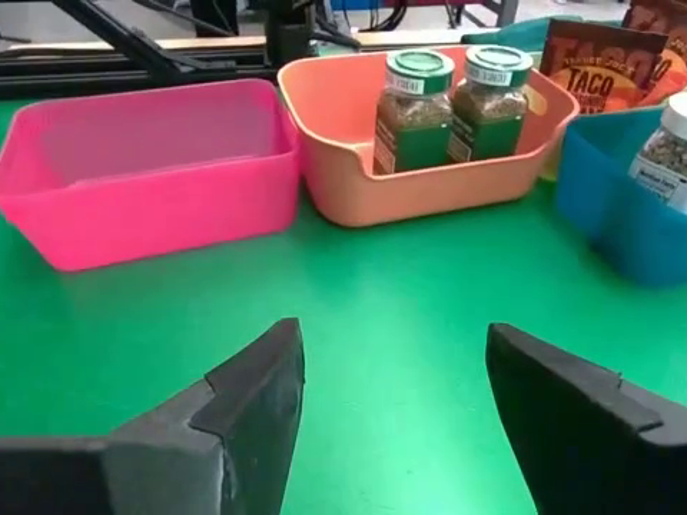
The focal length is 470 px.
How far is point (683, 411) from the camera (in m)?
0.064
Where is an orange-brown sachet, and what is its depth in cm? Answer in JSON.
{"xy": [601, 57], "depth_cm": 34.0}
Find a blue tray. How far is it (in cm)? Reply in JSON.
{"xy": [666, 248], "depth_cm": 28.1}
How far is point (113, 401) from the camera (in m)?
0.240
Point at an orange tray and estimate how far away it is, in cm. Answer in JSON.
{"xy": [331, 86], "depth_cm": 39.0}
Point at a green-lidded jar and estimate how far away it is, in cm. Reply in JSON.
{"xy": [414, 105], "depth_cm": 29.9}
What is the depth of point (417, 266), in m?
0.320
